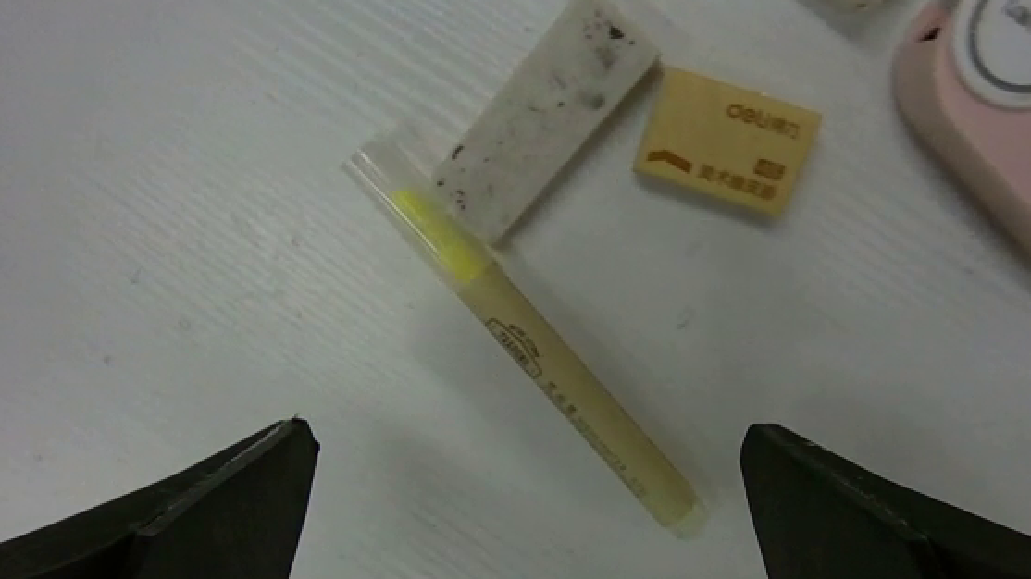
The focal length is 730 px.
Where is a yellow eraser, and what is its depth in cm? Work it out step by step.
Position in the image: (728, 143)
Edge pixels: (653, 118), (803, 166)
Span in the image = sqrt((803 - 653)^2 + (166 - 118)^2) = 157 px
Actual span: about 3.1 cm
Depth = focal length * actual span / span in the image = 730 * 3.1 / 157 = 14.4 cm
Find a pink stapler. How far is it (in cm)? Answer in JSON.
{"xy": [1007, 74], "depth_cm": 12.1}
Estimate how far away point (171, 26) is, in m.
0.17
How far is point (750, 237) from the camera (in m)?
0.16
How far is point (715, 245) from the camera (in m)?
0.16
